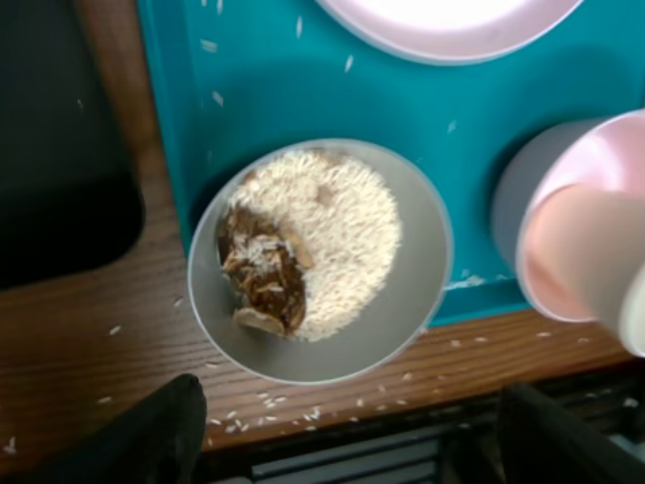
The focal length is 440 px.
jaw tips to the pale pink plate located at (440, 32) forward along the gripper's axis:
16.2 centimeters.
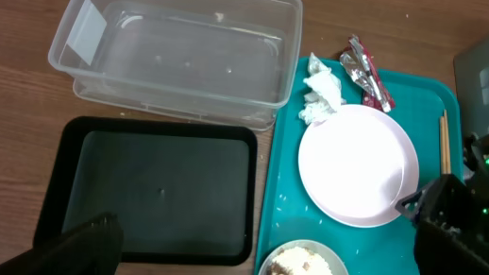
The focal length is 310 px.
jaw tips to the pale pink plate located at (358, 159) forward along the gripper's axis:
33.5 centimeters.
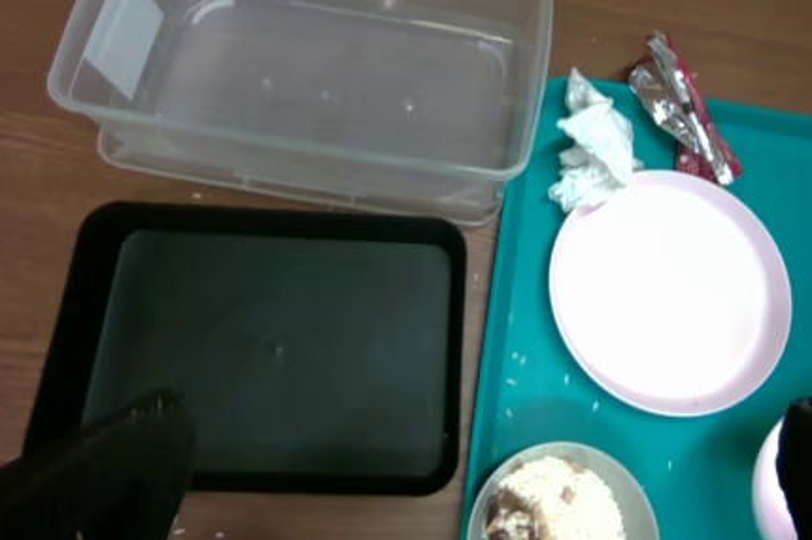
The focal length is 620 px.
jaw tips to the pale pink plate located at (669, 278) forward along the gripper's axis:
33.6 centimeters.
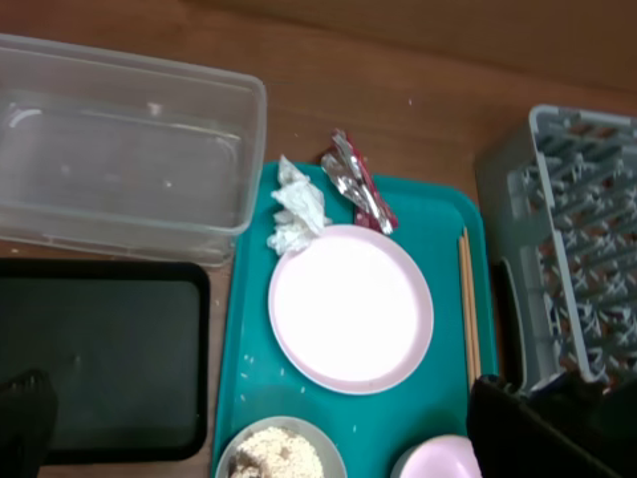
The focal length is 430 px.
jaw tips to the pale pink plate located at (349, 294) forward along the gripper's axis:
34.6 centimeters.
